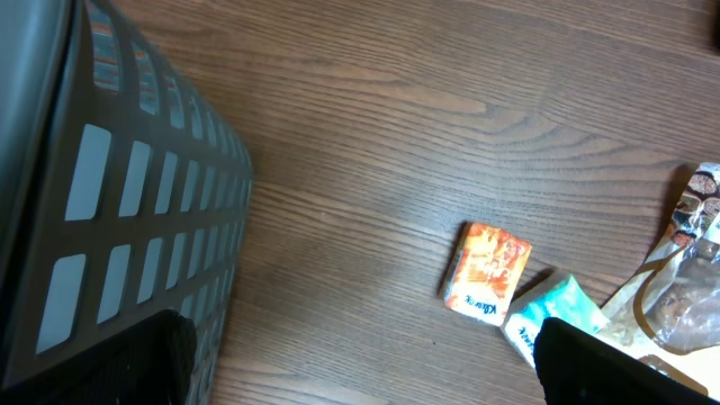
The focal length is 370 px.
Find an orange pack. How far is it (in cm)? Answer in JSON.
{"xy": [491, 253], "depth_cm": 30.5}
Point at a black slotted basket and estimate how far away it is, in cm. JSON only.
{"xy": [126, 195], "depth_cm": 12.3}
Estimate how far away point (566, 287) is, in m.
0.296
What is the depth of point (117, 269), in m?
0.124
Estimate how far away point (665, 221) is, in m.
0.328
